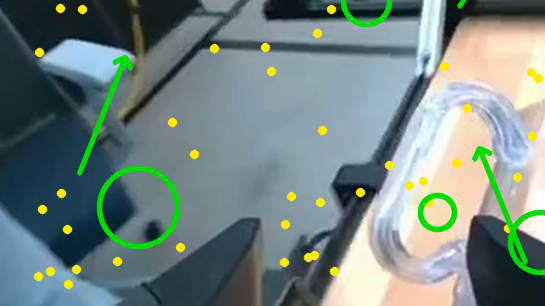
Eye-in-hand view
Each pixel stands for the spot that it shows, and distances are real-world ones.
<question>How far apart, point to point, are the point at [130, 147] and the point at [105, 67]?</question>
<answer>0.30 metres</answer>
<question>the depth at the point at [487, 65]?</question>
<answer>0.55 metres</answer>
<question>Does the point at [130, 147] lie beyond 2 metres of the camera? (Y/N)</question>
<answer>N</answer>
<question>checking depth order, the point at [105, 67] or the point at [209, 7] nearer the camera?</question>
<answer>the point at [105, 67]</answer>
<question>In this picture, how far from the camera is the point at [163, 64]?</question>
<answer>2.66 metres</answer>
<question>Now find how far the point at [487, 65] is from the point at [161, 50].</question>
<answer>2.40 metres</answer>
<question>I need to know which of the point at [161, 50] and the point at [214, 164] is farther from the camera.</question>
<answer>the point at [161, 50]</answer>
